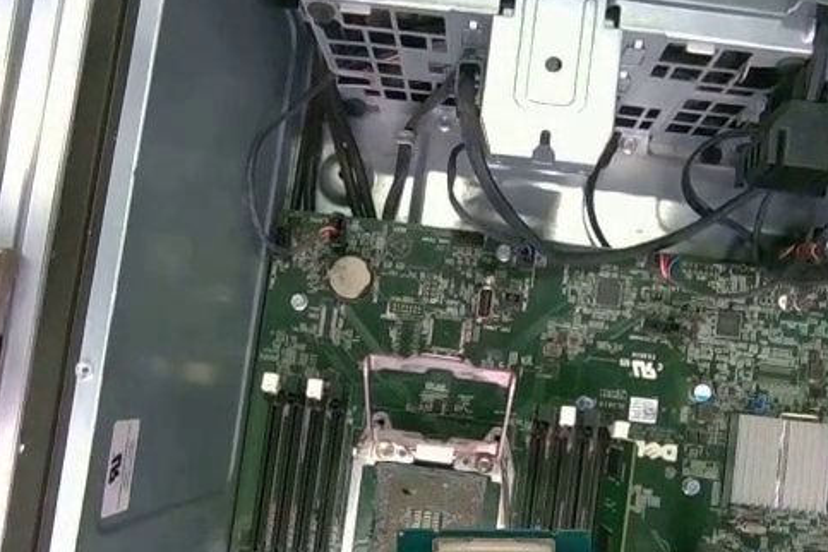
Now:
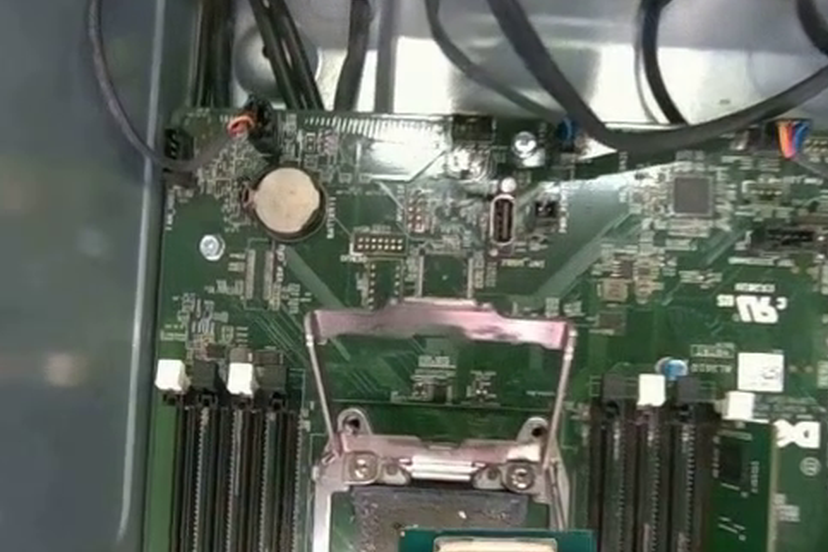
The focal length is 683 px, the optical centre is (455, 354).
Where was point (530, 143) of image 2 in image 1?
[507, 252]
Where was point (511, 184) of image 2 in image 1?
[492, 279]
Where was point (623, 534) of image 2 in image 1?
[546, 506]
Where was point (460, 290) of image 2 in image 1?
[455, 342]
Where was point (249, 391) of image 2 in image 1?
[319, 397]
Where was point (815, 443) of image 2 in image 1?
[674, 458]
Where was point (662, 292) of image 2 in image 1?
[584, 353]
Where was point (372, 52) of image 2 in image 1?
[410, 179]
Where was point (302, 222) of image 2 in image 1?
[358, 291]
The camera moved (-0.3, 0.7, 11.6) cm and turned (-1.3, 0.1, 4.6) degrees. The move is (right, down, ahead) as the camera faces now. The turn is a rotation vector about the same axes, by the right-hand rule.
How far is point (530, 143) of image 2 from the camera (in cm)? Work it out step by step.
In image 1: (507, 252)
Lens distortion: small
Without the rotation = (507, 252) rotated by (1.3, -0.1, -4.6) degrees = (497, 232)
Disparity in y = 232 - 143 = 89 px
Pixels from centre = 232 - 354 = -122 px
Depth = (focal length · move down - pixels from centre · move ahead) / disparity = (683 · 0.7 - (-122) · 11.6) / 89 = (478.1 - (-1415.2)) / 89 = 1893.3 / 89 = 21.3 cm
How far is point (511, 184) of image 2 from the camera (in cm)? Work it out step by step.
In image 1: (492, 279)
Lens distortion: small
Without the rotation = (492, 279) rotated by (1.3, -0.1, -4.6) degrees = (484, 261)
Disparity in y = 261 - 184 = 77 px
Pixels from centre = 261 - 354 = -93 px
Depth = (focal length · move down - pixels from centre · move ahead) / disparity = (683 · 0.7 - (-93) · 11.6) / 77 = (478.1 - (-1078.8)) / 77 = 1556.9 / 77 = 20.2 cm
